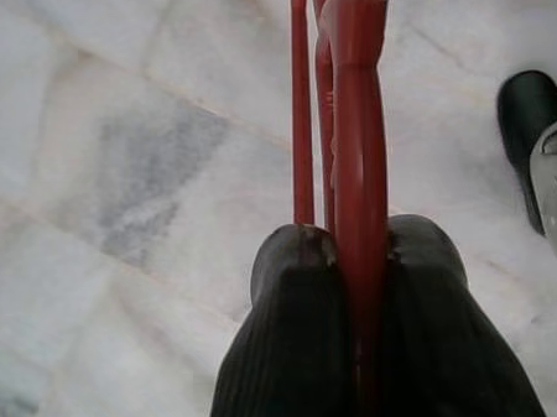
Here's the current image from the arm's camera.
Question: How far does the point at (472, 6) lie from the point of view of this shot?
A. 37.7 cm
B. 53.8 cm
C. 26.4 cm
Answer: B.

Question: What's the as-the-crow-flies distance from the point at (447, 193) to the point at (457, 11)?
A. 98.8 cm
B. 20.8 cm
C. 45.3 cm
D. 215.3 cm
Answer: B.

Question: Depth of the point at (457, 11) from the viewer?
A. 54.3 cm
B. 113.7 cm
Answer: A.

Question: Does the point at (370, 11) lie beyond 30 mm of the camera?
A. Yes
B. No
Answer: A.

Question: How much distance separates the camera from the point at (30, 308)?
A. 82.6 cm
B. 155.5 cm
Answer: A.

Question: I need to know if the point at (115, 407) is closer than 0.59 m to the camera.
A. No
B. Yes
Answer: A.

